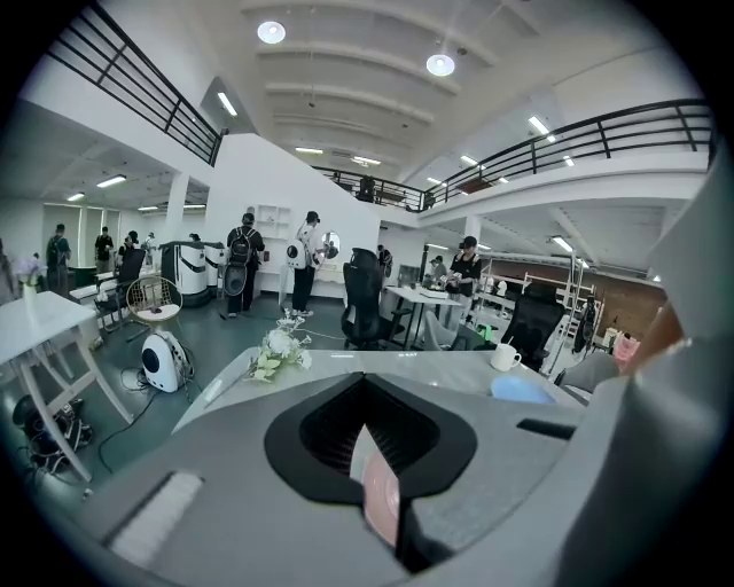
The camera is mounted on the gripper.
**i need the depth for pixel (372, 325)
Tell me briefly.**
1.47 m, roughly.

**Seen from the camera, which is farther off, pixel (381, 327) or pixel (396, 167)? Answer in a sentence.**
Pixel (396, 167) lies farther out.

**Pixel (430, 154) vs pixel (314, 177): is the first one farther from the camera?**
yes

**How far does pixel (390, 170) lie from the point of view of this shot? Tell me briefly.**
7.07 m.

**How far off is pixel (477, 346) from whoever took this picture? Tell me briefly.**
Looks like 1.36 m.

